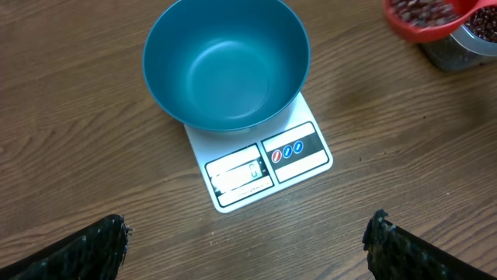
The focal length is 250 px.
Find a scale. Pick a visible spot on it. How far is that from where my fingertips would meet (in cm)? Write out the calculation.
Where the fingertips would meet: pixel (246, 230), depth ≈ 9.5 cm
Scale: pixel (259, 159), depth ≈ 30.0 cm
Forward = object depth - fingertip depth = 30.0 - 9.5 = 20.5 cm
Right of the fingertips ≈ 1.3 cm
Down from the fingertips ≈ -1.2 cm
Straight-line distance = √(forward² + right² + down²) = √(20.5² + 1.3² + (-1.2)²) = 20.6 cm
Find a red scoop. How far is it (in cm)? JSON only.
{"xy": [415, 34], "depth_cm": 20.5}
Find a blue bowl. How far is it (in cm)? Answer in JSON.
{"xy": [227, 51], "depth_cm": 31.7}
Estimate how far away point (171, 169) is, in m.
0.32
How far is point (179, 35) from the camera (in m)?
0.28
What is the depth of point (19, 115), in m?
0.35
